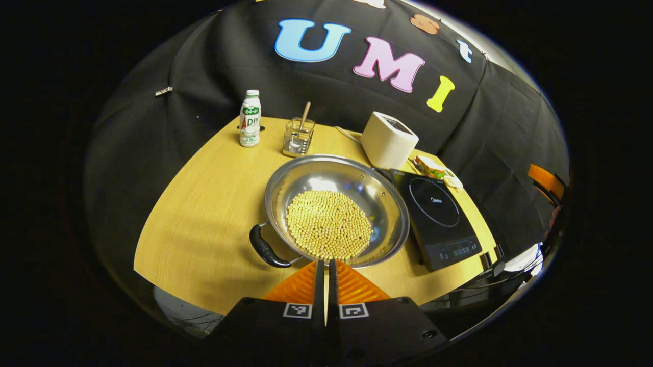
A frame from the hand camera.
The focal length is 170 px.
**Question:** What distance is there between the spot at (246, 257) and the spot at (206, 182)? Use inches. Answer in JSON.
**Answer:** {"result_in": 8.8}

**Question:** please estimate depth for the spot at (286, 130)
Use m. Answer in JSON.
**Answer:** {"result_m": 0.413}

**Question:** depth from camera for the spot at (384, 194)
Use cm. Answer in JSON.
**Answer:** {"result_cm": 34.7}

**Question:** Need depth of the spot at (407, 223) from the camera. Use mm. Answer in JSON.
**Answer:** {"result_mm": 271}

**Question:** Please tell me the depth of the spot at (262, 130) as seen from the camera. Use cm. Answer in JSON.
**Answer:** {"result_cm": 56.4}

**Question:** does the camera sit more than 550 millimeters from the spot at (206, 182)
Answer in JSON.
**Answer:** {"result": false}

